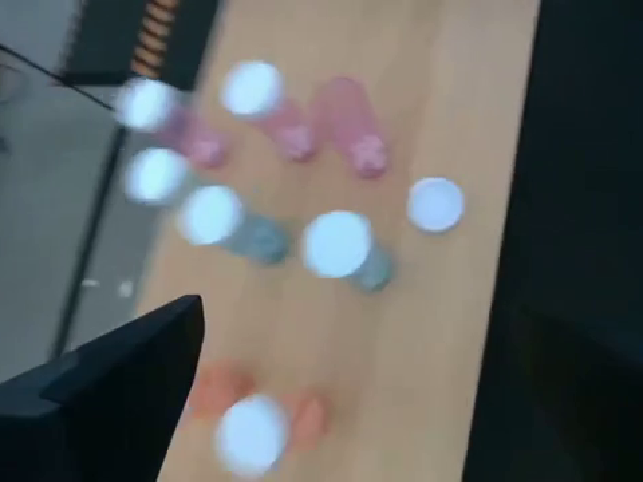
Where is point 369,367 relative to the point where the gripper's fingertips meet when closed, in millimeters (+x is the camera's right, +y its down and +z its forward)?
(13, 40, 97)

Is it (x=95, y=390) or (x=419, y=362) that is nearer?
(x=95, y=390)

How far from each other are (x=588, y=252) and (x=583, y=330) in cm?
25.5

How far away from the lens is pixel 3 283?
1711mm

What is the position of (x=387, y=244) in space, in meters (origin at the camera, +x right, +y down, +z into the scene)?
(0.033, 0.002, 0.218)

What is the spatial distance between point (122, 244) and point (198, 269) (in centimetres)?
145.1

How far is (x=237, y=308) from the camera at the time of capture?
23.6 centimetres

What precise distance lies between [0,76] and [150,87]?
7.860 feet

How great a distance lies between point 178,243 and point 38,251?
1.76 meters

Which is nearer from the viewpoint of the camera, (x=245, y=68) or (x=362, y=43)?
(x=245, y=68)

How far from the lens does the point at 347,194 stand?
231 mm

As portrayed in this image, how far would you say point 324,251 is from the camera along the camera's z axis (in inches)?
6.37

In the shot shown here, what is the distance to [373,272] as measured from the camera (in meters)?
0.20

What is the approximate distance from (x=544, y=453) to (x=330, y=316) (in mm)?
193

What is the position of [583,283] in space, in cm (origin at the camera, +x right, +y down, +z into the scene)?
(17.9, 2.9, 29.5)

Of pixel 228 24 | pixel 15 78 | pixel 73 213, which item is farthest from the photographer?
pixel 15 78

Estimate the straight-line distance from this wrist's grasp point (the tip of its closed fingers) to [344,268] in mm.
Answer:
50

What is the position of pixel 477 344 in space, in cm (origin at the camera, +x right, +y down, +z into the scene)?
(7.0, 4.7, 19.4)

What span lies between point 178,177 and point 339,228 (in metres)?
0.09

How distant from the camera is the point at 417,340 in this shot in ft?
0.66

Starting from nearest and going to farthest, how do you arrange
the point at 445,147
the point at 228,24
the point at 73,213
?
the point at 445,147 < the point at 228,24 < the point at 73,213

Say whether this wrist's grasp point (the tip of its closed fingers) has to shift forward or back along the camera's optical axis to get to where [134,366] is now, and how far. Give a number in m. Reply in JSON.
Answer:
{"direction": "back", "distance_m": 0.034}

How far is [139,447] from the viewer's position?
0.08 metres

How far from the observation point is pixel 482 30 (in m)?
0.23

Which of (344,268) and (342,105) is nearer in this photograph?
(344,268)

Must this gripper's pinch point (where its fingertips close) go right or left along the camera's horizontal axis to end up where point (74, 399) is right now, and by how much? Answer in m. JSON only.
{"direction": "left", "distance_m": 0.045}

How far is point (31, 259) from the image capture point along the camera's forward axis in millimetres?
1688
